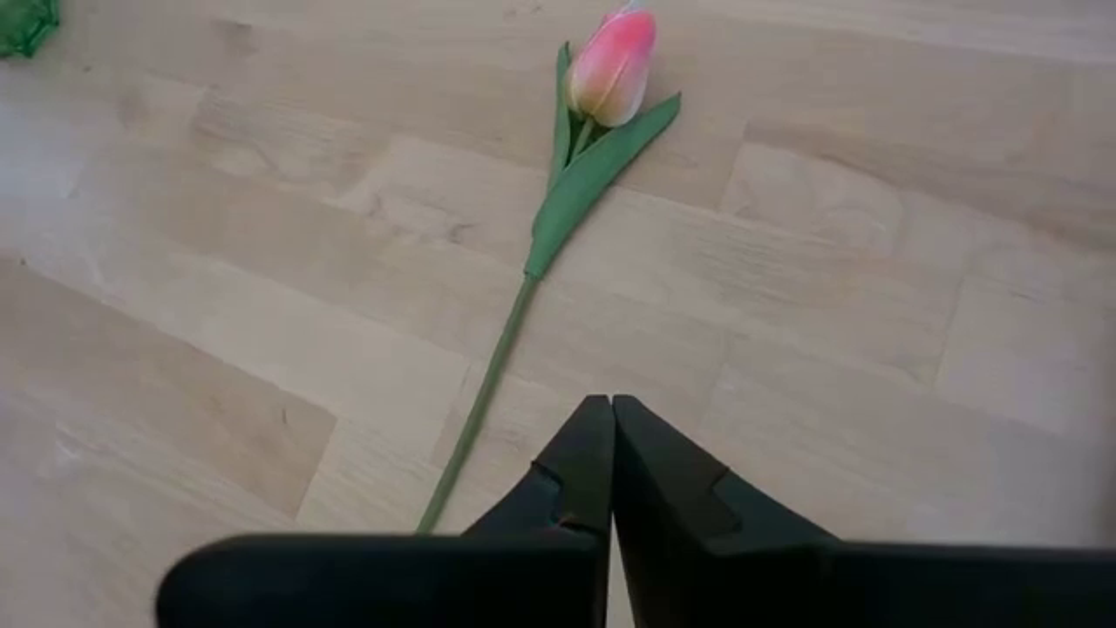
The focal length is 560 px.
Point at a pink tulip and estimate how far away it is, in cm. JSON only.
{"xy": [605, 79], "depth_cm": 22.9}
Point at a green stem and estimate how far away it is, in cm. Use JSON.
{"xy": [506, 346], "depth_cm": 24.3}
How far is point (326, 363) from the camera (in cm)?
26.5
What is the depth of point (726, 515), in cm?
6.2
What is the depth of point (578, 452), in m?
0.077
